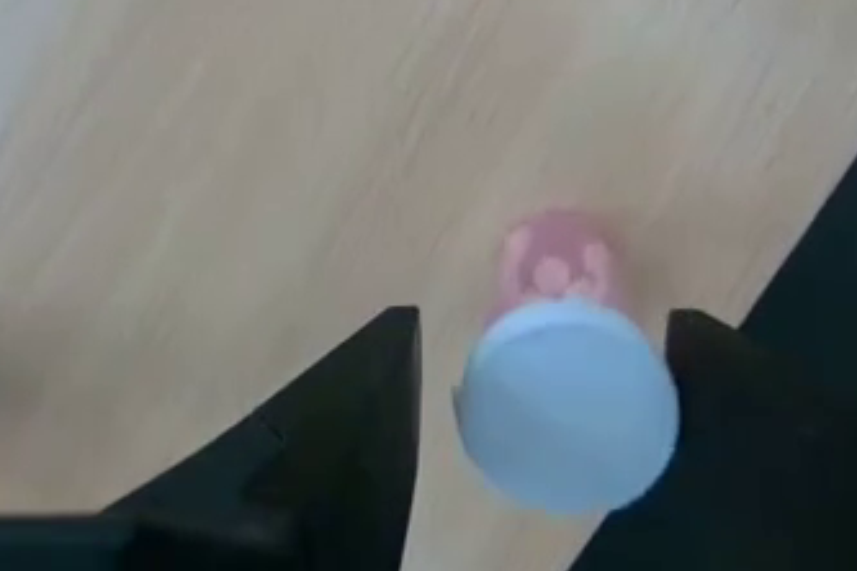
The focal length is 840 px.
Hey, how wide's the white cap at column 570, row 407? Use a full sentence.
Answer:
The estimated width of the white cap at column 570, row 407 is 1.0in.
